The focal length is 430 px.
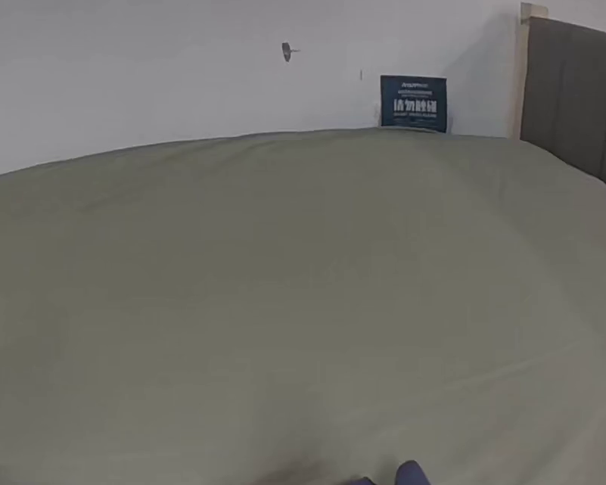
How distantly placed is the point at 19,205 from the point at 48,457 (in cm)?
60.5

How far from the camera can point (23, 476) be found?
23.1cm

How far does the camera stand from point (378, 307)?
0.427 m

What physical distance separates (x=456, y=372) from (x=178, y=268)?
31.3 centimetres

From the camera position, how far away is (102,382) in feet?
1.051

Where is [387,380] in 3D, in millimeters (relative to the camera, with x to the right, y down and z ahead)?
(74, 109, 346)

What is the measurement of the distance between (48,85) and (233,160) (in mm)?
521

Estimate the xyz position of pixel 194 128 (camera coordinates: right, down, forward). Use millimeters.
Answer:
(-247, -283, 1011)

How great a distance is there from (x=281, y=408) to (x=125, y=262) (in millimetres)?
282

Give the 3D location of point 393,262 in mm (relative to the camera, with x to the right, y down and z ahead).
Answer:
(104, 20, 496)

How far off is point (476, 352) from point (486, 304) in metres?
0.077

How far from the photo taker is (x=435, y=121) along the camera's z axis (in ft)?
3.589

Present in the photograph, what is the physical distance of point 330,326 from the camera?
1.308 feet

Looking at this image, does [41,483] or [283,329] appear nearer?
[41,483]

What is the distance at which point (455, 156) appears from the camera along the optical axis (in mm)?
851

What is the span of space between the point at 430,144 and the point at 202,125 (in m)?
0.522

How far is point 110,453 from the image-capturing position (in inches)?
10.29

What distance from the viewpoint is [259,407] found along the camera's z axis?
0.313 metres

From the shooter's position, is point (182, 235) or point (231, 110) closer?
point (182, 235)

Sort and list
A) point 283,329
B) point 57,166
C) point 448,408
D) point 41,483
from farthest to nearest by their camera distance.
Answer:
point 57,166, point 283,329, point 448,408, point 41,483

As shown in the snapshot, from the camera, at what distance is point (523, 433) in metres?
0.304

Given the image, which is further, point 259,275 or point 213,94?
point 213,94

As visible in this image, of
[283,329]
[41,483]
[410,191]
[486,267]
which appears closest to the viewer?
[41,483]
